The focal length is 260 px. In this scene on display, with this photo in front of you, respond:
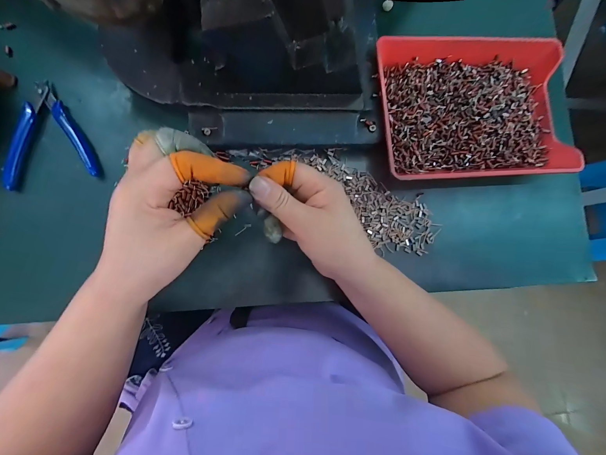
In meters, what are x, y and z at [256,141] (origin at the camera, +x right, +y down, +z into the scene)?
(-0.053, -0.097, 0.292)

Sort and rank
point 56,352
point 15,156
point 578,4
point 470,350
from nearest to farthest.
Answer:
point 56,352 → point 470,350 → point 15,156 → point 578,4

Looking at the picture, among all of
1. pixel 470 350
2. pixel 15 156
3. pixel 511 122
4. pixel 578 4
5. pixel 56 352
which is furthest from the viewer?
pixel 578 4

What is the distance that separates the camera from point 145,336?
356mm

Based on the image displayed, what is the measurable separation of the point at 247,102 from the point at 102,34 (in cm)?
18.8

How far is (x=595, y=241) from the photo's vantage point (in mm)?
864

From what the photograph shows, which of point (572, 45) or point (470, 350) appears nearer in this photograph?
point (470, 350)

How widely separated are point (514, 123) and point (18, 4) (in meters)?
0.59

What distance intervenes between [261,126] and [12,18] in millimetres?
300

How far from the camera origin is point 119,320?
0.19 meters

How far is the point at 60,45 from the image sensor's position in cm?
29.2

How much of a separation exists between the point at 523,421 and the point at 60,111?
20.38 inches

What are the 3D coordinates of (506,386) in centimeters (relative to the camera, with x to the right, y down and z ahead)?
(19.2, 14.9, 24.4)

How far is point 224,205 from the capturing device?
188mm

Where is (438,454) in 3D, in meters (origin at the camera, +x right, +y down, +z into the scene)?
(0.078, 0.130, 0.149)

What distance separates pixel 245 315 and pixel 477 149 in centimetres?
35.2

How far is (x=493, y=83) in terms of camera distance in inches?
12.53

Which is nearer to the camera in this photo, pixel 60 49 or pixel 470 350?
pixel 470 350

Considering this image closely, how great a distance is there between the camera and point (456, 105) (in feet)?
1.05

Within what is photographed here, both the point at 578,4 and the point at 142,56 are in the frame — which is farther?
the point at 578,4

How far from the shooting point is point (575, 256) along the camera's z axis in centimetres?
33.4

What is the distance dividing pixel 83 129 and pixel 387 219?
0.36m

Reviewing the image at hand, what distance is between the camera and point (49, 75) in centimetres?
28.9
